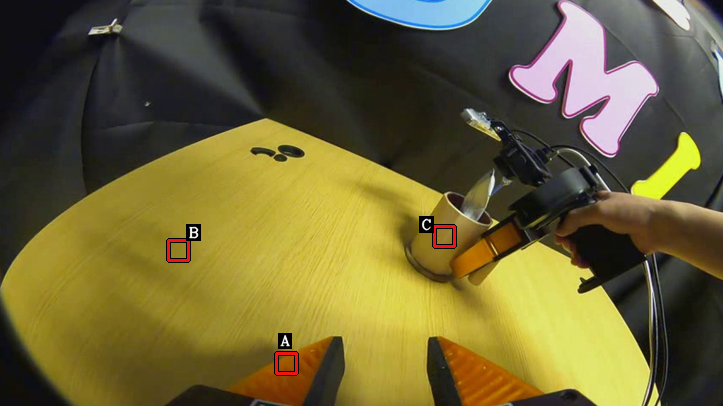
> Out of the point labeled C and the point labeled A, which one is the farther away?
Comparing how far the point labeled C and the point labeled A are from the camera, the farther is the point labeled C.
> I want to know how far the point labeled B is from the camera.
The distance from the camera to the point labeled B comes out to 0.211m.
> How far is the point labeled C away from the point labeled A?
The straight-line distance between the point labeled C and the point labeled A is 0.267m.
